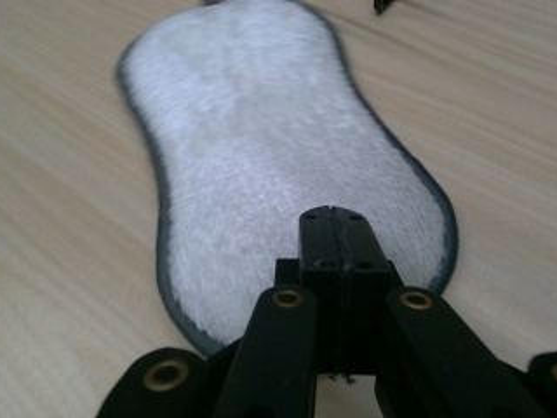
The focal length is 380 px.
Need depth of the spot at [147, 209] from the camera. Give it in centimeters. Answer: Approximately 14.8 cm
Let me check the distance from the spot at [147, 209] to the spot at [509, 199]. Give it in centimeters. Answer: Approximately 13.7 cm
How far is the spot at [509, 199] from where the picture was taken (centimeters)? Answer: Approximately 13.7 cm
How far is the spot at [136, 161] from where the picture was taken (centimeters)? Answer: Approximately 15.9 cm
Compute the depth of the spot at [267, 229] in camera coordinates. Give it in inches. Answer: Approximately 4.9 in
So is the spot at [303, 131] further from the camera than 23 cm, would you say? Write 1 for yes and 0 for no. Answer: 0
